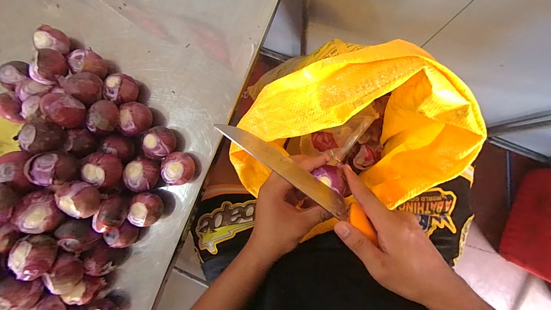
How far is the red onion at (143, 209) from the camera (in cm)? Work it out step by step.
Endpoints: (128, 209), (163, 209)
Physical span: about 5.8 cm
Span in the image = 163 - 128 = 35 px
Focal length: about 240 px
Depth = focal length * physical span / span in the image = 240 * 5.8 / 35 = 39.8 cm
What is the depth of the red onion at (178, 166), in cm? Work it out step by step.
Endpoints: (160, 168), (196, 168)
Physical span: about 5.9 cm
Span in the image = 196 - 160 = 36 px
Depth = focal length * physical span / span in the image = 240 * 5.9 / 36 = 39.3 cm
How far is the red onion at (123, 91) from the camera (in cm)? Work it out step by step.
Endpoints: (103, 88), (139, 88)
Physical span: about 6.1 cm
Span in the image = 139 - 103 = 36 px
Depth = focal length * physical span / span in the image = 240 * 6.1 / 36 = 40.7 cm
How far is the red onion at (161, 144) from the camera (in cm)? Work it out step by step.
Endpoints: (141, 142), (177, 142)
Physical span: about 5.9 cm
Span in the image = 177 - 141 = 36 px
Depth = focal length * physical span / span in the image = 240 * 5.9 / 36 = 39.3 cm
